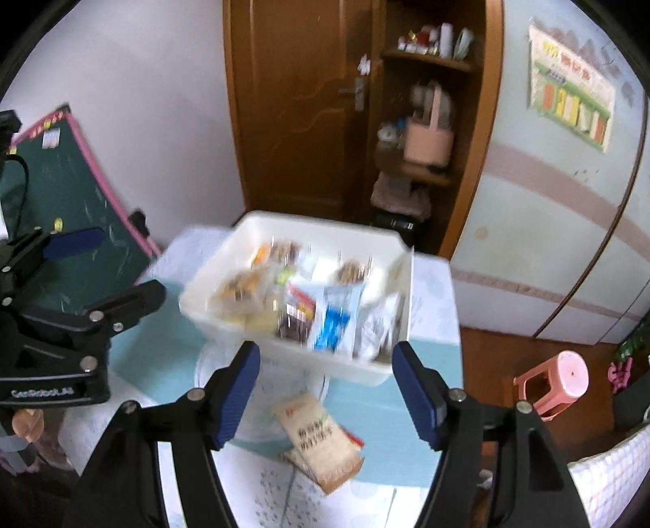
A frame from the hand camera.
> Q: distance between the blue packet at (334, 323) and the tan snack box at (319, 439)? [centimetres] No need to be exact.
14 cm
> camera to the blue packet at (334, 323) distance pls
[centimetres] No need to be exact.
31 cm
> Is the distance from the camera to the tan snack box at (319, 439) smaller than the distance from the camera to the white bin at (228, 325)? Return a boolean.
true
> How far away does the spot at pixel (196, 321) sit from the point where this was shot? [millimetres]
308 mm
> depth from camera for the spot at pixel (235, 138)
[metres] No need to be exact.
1.34 m
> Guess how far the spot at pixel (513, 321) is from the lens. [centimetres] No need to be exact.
100 cm
